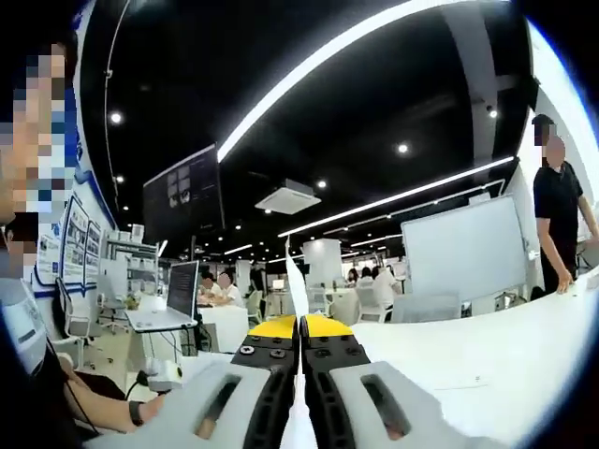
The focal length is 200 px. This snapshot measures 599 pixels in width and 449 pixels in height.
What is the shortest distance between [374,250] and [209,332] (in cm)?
474.5

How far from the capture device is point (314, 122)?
2.26 meters

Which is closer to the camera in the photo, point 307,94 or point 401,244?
point 307,94

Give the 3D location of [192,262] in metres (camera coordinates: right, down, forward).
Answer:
(-0.447, 0.146, 0.727)

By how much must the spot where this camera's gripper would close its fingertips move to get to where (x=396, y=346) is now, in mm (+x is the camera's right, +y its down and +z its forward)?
(365, 410, 472)

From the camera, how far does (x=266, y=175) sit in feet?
10.96

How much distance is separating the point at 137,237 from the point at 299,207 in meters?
3.91

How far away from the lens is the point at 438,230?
41.45 inches

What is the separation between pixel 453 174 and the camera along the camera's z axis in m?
3.06

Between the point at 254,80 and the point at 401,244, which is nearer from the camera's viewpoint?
the point at 254,80

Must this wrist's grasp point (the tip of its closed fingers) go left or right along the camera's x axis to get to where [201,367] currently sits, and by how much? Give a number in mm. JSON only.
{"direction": "left", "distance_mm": 207}

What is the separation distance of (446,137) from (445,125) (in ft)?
1.03

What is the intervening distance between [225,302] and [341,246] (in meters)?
4.21

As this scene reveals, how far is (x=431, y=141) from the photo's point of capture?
2.39m

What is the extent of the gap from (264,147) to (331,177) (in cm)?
138.4

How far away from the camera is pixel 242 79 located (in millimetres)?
1599

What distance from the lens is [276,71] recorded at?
1570 millimetres

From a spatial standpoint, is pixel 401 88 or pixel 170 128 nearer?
pixel 401 88

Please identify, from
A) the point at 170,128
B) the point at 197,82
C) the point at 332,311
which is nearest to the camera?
the point at 197,82

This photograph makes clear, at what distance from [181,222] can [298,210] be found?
3.39 m

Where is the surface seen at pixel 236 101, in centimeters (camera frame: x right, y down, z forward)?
(-73.9, -146.5, 187.3)

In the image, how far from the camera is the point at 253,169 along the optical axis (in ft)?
10.38

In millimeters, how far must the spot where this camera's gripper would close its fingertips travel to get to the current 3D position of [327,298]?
3828

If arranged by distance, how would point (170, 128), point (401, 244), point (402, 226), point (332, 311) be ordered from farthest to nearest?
point (332, 311), point (401, 244), point (170, 128), point (402, 226)

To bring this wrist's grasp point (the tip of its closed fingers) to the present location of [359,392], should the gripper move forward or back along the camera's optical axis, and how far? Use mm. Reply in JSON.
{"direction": "back", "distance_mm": 77}

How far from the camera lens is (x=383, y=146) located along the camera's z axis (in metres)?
2.66

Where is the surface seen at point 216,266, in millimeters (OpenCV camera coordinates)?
(-2705, 1264, 5945)
